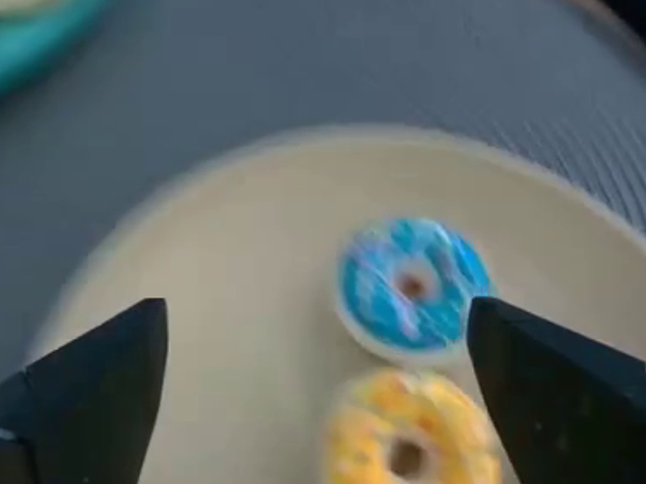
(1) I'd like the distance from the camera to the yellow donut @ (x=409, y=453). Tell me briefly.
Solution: Depth: 15.8 centimetres.
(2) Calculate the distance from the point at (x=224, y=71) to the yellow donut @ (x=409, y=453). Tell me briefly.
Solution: I get 17.7 centimetres.
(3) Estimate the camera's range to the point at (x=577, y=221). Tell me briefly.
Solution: About 19.3 centimetres from the camera.
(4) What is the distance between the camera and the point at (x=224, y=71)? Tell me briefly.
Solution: The point at (x=224, y=71) sits about 24.9 centimetres away.
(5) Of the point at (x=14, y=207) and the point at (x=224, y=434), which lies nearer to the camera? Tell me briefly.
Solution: That would be the point at (x=224, y=434).
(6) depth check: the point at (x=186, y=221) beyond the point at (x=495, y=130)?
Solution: no
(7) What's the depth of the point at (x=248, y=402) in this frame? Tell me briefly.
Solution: Looks like 17.8 centimetres.
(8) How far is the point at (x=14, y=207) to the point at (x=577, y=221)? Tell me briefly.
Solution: About 20.5 centimetres, straight-line.
